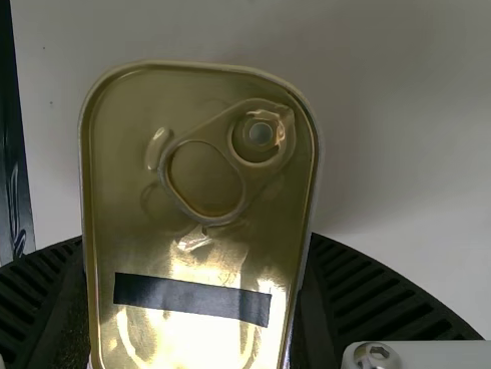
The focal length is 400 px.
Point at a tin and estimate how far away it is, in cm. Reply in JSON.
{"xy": [199, 151], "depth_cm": 9.2}
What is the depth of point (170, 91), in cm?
8.9
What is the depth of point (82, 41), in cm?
13.4
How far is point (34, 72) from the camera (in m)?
0.141
